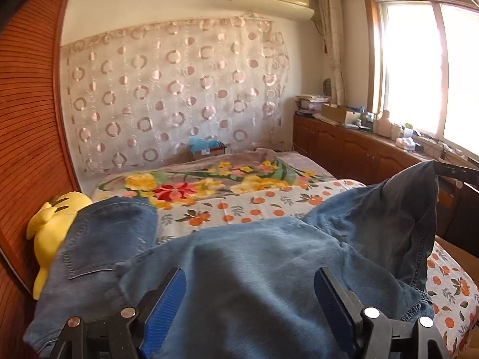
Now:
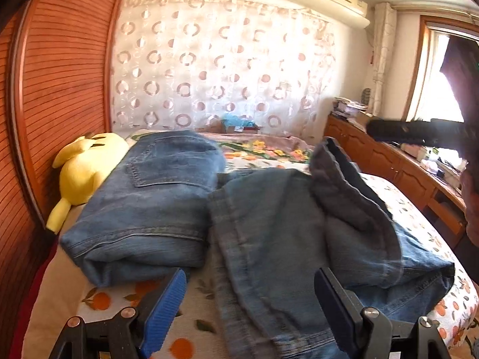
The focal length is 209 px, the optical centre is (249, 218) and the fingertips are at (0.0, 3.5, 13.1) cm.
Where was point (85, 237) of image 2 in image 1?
[37, 337]
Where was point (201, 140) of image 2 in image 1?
[128, 204]
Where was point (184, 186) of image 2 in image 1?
[103, 274]
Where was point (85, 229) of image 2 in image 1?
[35, 330]
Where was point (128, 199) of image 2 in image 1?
[60, 297]
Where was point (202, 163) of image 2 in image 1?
[122, 239]
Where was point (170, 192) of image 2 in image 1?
[91, 284]
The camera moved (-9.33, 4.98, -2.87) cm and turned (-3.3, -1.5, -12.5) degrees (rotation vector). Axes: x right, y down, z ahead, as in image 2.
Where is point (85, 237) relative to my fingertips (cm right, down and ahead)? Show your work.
Same point in image 1: (37, 337)
Lens distortion: too large to triangulate
Depth by eye: about 13.5 cm
Right of the camera: about -13.8 cm
Down from the camera: about 1.6 cm
Offset = (right, down, depth) - fingertips = (-13.8, 1.6, 13.5) - (0.0, 3.5, 13.1) = (-13.8, -1.9, 0.4) cm
Is that point where the fingertips would close? no
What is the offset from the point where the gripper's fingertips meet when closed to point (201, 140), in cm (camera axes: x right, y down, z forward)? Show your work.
Same point in image 1: (128, 204)
Lens distortion: too large to triangulate
Depth by eye: about 31.6 cm
Right of the camera: about -7.9 cm
Down from the camera: about -12.8 cm
Offset = (right, down, depth) - fingertips = (-7.9, -12.8, 31.6) - (0.0, 3.5, 13.1) = (-7.9, -16.3, 18.5) cm
Is that point where the fingertips would close? no
